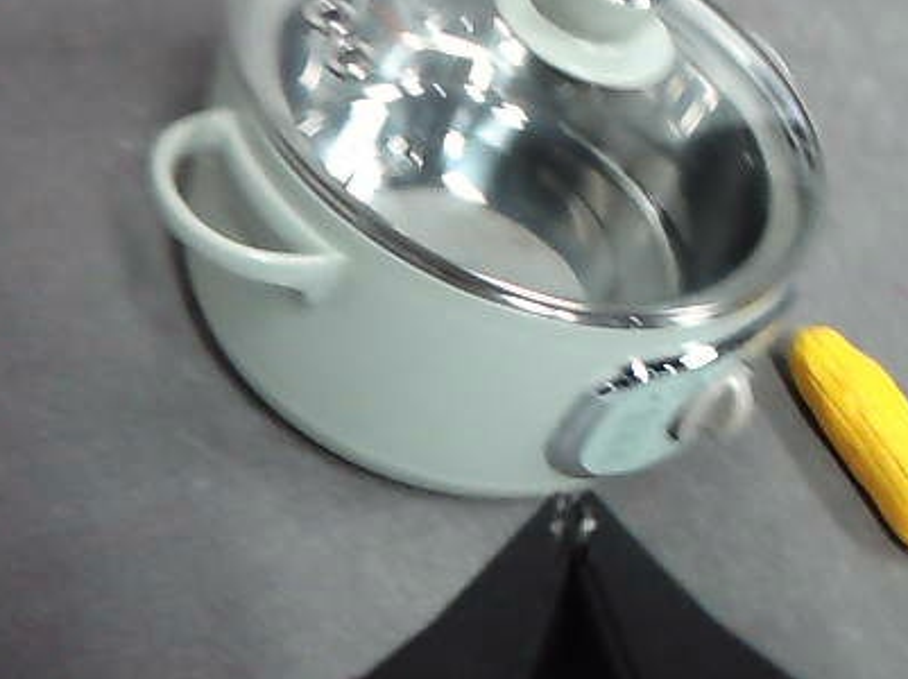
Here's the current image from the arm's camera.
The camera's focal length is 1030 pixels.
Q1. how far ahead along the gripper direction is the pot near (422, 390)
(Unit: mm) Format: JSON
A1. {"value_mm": 204}

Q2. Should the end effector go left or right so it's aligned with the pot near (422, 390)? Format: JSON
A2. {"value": "left"}

